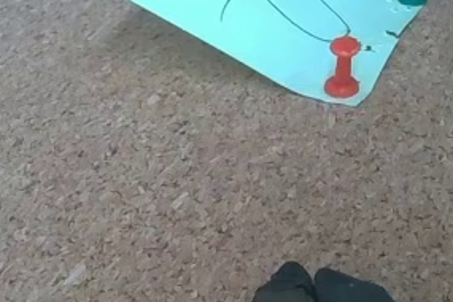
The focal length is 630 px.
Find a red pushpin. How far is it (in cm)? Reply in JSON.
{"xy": [342, 86], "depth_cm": 14.3}
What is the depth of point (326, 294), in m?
0.09
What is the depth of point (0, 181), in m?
0.14
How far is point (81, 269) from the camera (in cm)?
12.0
